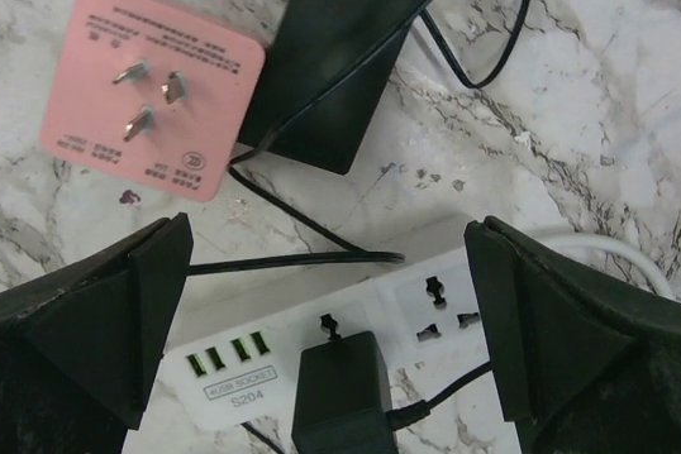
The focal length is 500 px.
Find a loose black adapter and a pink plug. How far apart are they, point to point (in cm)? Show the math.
Loose black adapter: pixel (327, 72), depth ≈ 17.6 cm
Pink plug: pixel (149, 91), depth ≈ 16.0 cm
Difference in the image plane ≈ 5.7 cm
Depth difference = 17.6 - 16.0 = 1.6 cm
Total distance = sqrt(difference in the image plane^2 + depth difference^2) = sqrt(5.7^2 + 1.6^2) = 5.9 cm
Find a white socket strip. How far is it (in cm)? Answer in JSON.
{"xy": [434, 300], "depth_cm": 22.2}
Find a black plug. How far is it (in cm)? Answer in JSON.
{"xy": [343, 401], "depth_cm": 18.4}
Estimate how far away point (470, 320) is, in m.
0.225
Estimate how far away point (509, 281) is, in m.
0.113
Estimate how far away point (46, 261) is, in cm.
23.9
